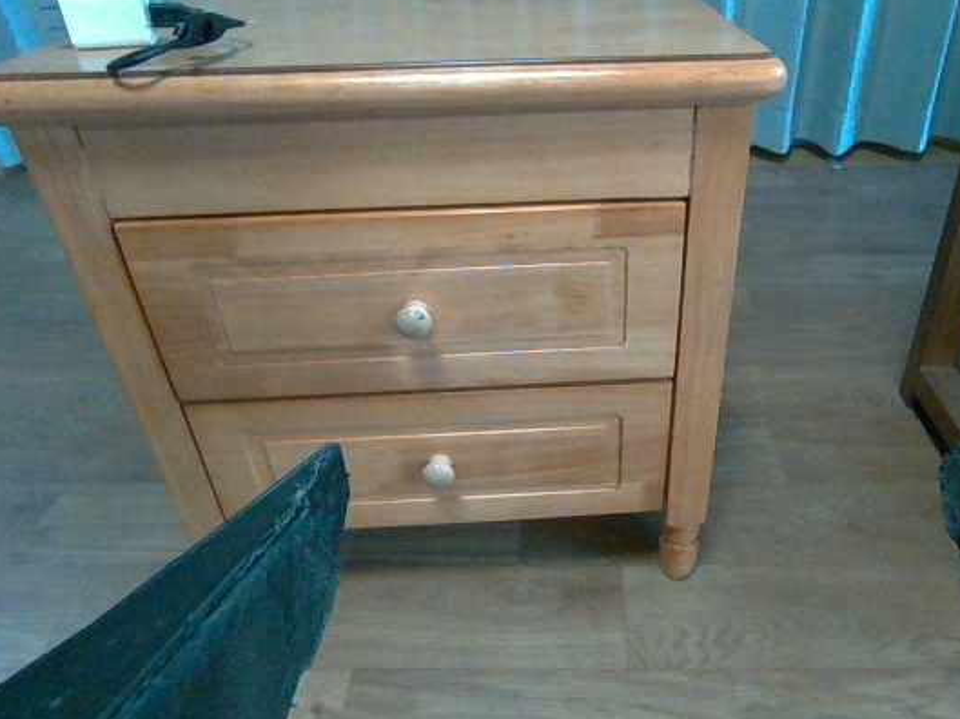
Which way should the camera turn, right or left, for the white charger located at (x=106, y=17) to leave the frame before whatever is at the centre of the current view does?
Answer:
right
If you counted objects on each side of the photo's vertical midline, which side's count, right or left, would include the white charger located at (x=106, y=17)?
Answer:
left
If the white charger located at (x=106, y=17) were tagged 'small' and the drawer located at (x=541, y=295) tagged 'large', would the tags be wrong?
Answer:
no
